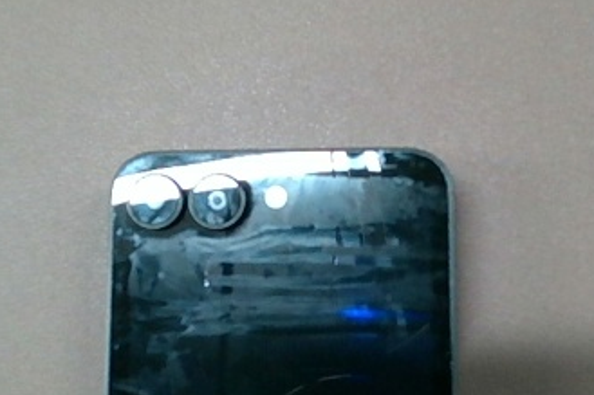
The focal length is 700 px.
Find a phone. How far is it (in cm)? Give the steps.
Pixel: (282, 354)
Edges: (111, 352), (454, 352)
Span in pixels = 454 − 111 = 343 px
Physical span ≈ 7.4 cm
Distance = focal length × physical span / span in pixels = 700 × 7.4 / 343 = 15.1 cm
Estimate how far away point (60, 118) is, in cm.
17.4
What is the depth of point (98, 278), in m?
0.169
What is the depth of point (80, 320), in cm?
16.8
